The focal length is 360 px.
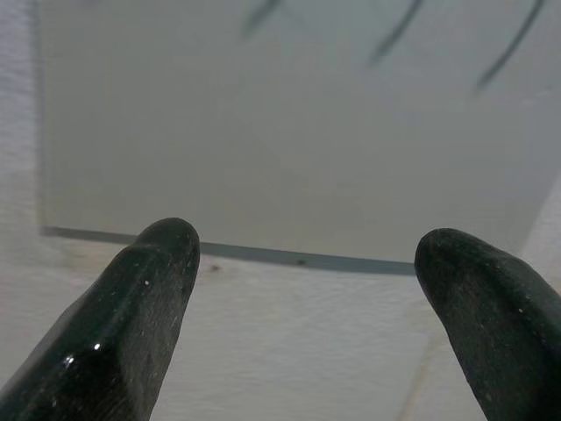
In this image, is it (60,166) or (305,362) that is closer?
(60,166)

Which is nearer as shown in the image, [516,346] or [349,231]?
[516,346]

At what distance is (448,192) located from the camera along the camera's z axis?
198mm

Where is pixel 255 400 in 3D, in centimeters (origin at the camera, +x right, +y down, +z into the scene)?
(-2.0, 13.2, 24.5)

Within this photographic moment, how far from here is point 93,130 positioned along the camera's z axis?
0.510 ft

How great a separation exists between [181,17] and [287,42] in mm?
45

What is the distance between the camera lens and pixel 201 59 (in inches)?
5.95

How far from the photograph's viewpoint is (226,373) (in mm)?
230

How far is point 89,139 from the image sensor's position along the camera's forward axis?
6.17 inches

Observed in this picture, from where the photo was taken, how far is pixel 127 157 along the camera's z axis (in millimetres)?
162

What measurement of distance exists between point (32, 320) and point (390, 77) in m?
0.223

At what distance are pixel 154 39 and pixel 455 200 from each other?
172 millimetres

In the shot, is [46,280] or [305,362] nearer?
[46,280]

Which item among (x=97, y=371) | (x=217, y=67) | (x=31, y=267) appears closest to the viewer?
(x=97, y=371)

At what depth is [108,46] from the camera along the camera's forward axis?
14.4 cm

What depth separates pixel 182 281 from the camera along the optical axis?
8.6 centimetres

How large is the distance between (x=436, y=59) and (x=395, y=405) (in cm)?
24.7

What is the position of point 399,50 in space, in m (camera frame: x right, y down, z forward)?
(0.052, -0.073, 0.163)

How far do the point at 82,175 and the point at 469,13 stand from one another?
19.2 cm

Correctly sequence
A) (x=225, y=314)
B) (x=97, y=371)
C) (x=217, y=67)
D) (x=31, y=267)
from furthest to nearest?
(x=225, y=314) → (x=31, y=267) → (x=217, y=67) → (x=97, y=371)

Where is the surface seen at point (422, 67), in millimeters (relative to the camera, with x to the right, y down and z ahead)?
(65, -67, 168)

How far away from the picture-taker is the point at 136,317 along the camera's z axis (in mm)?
61

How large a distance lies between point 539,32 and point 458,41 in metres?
0.043
